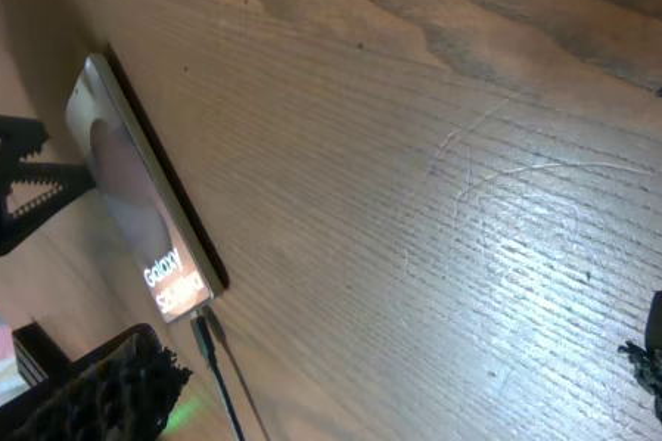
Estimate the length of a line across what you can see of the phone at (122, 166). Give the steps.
True size: about 15.5 cm
Endpoints: (78, 81), (196, 309)
Size in the image = sqrt((196 - 78)^2 + (309 - 81)^2) = 257 px
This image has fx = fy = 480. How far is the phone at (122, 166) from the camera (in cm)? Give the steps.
Distance = focal length * true size / size in the image = 480 * 15.5 / 257 = 28.9 cm
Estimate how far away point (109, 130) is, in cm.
28.0
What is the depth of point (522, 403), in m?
0.174
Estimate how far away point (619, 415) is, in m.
0.153
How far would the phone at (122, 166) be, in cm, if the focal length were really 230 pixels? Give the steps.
Distance = focal length * true size / size in the image = 230 * 15.5 / 257 = 13.9 cm
